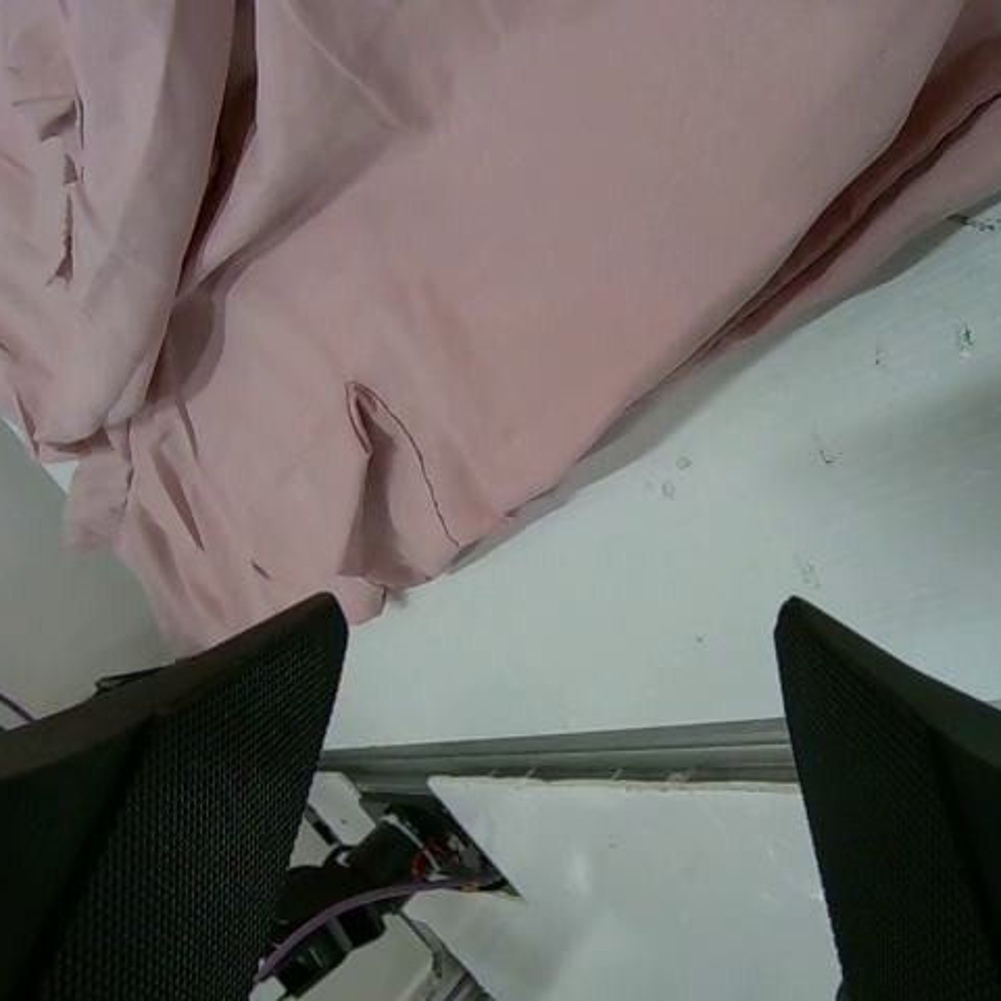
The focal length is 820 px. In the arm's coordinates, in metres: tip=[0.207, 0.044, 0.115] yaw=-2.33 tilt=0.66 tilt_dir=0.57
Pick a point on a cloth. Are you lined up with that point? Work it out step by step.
Cloth: pixel (326, 270)
Spot straight below the gripper: (818, 356)
Offset right in the picture ≈ -0.186 m
Offset up in the picture ≈ -0.025 m, ignoring height (the point only appears above the landing spot because of the viewpoint)
Picture right, in the arm's axes = (cos(yaw), sin(yaw)) = (cos(-2.33), sin(-2.33)) = (-0.688, -0.725)
Picture up, in the arm's axes = (-sin(yaw), cos(yaw)) = (0.725, -0.688)
Move = offset right × picture right + offset up × picture up = -0.186 × (-0.688, -0.725) + (-0.025) × (0.725, -0.688) = (0.110, 0.152) m
Goal = tip + move = (0.207, 0.044) + (0.110, 0.152) = (0.317, 0.196) m
Distance to move = √(0.110² + 0.152²) = 0.188 m
Lined up (within 0.02 m)? 0.188 ≥ 0.02, so no
